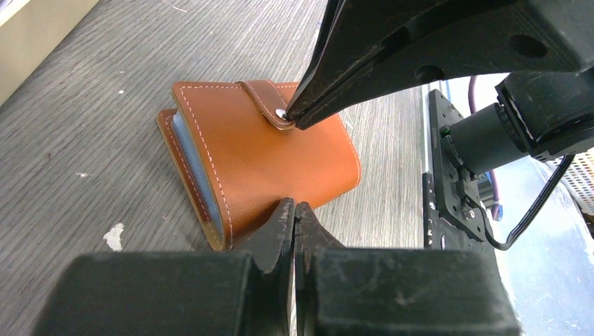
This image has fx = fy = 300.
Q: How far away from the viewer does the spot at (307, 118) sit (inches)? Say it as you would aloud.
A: six inches
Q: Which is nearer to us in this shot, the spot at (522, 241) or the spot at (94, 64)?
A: the spot at (94, 64)
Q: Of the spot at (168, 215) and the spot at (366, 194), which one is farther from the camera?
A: the spot at (366, 194)
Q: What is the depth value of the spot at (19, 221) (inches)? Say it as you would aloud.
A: four inches
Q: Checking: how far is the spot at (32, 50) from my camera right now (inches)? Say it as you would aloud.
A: four inches
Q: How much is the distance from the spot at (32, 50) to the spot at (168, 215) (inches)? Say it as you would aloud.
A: three inches
